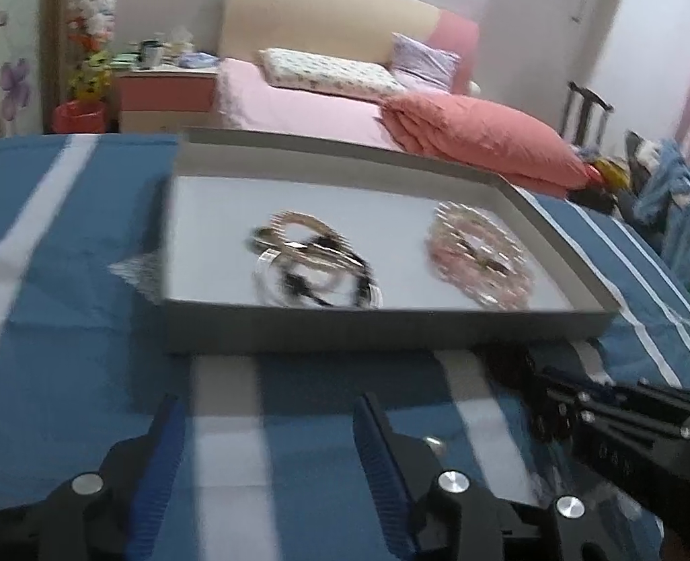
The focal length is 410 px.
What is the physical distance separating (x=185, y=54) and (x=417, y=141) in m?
1.22

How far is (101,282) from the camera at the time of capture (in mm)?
196

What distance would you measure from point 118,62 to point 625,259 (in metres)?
2.02

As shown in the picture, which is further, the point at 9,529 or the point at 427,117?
the point at 427,117

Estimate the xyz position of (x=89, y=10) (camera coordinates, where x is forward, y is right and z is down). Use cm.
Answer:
(132.8, -109.0, -128.6)

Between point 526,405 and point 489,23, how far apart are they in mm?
2719

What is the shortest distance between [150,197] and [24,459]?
0.21m

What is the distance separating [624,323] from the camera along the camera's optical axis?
13.26 inches

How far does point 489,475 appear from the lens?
0.18m

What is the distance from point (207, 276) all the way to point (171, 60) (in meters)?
1.90

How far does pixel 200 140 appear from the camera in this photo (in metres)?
0.31

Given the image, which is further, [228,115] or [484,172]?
[228,115]

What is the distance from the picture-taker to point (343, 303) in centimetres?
23.5

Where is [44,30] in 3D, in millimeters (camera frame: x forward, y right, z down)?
(1311, -1348, -1248)

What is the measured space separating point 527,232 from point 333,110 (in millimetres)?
1350

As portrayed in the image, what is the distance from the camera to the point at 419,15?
197.5cm

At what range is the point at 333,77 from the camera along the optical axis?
1703 millimetres

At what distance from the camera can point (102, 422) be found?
139 mm

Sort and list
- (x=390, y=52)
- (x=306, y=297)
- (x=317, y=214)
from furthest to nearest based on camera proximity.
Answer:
(x=390, y=52)
(x=317, y=214)
(x=306, y=297)

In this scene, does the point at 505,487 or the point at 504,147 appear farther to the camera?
the point at 504,147

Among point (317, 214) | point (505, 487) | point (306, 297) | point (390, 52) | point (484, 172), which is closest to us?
point (505, 487)

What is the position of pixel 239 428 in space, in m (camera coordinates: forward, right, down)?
(0.160, -0.043, 0.061)

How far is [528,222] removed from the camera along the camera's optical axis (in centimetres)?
38.3
